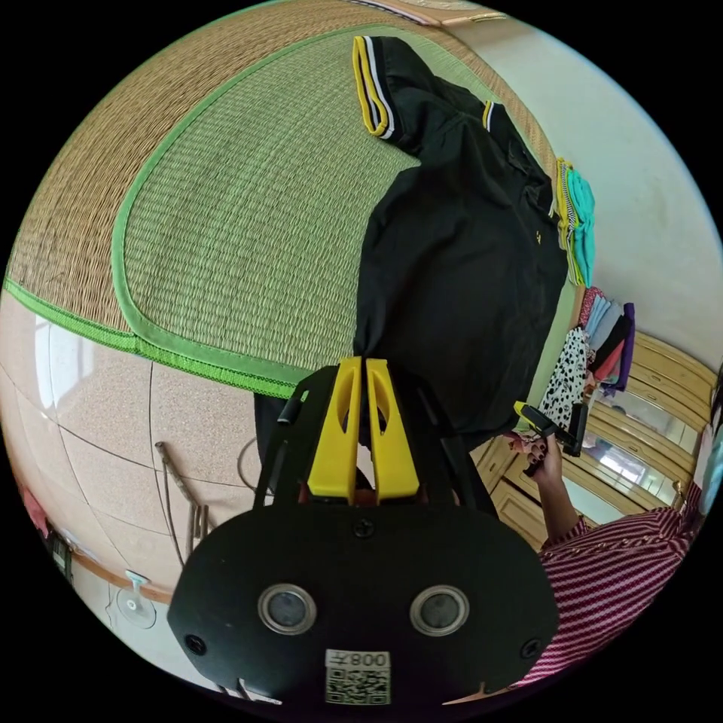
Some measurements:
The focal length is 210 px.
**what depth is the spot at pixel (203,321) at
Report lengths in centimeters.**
about 16.7 cm

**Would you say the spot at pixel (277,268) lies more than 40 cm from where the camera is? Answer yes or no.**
no

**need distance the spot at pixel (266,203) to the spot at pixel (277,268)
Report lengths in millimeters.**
about 73 mm

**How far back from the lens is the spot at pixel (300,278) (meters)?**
about 0.201 m

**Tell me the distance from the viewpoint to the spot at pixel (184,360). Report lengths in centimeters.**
about 16.7 cm

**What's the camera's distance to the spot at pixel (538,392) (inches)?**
about 28.0 in

